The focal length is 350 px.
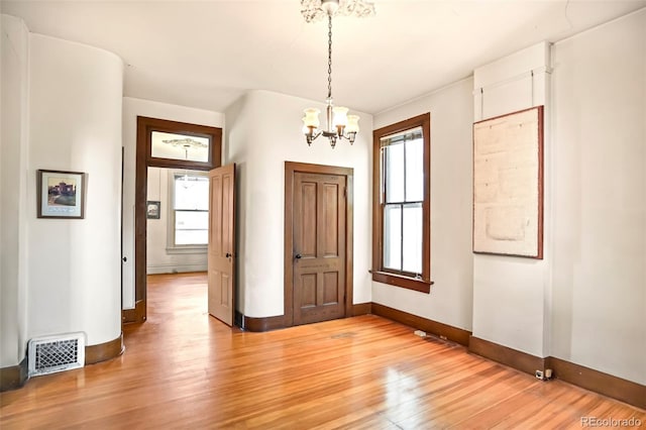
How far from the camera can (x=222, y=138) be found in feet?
18.7

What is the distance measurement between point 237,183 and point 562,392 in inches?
172

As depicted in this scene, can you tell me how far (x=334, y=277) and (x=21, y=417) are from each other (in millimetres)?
3699

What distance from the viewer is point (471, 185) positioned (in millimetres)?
4188

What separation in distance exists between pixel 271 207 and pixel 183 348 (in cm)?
201

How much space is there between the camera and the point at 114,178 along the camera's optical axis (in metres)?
3.76

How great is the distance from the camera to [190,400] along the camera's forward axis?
9.34 feet

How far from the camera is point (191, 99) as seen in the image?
16.6 feet

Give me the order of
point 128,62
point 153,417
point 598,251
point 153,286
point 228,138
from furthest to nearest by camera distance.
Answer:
point 153,286, point 228,138, point 128,62, point 598,251, point 153,417

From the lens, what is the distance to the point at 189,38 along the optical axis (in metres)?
3.36

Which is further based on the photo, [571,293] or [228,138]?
[228,138]

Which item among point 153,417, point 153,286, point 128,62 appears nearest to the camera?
point 153,417

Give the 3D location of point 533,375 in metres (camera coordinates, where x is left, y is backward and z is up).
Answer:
(-2.01, -3.36, -1.54)

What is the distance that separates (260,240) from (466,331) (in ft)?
9.20

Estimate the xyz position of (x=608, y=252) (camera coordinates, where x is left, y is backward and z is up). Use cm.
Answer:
(-244, -302, -32)

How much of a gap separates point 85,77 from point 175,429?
3367mm

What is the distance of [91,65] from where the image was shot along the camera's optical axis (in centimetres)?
357

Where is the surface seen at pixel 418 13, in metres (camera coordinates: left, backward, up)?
(-0.78, -2.90, 1.65)

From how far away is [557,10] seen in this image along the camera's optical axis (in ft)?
9.34

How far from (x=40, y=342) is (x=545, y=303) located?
4777mm

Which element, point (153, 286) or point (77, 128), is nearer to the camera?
point (77, 128)

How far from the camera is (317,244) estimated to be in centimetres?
519

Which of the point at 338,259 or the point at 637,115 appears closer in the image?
the point at 637,115
